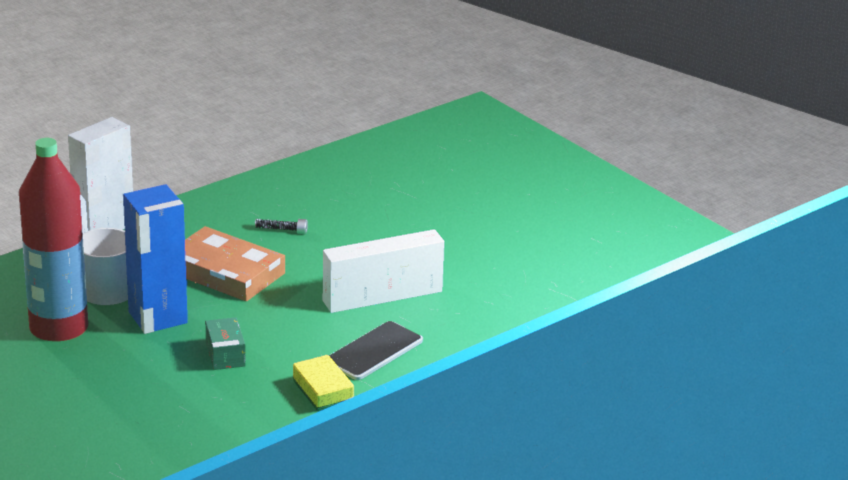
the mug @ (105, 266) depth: 10.5 ft.
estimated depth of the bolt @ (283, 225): 11.2 ft.
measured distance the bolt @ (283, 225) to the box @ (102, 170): 1.0 ft.
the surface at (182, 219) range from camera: 10.2 ft.
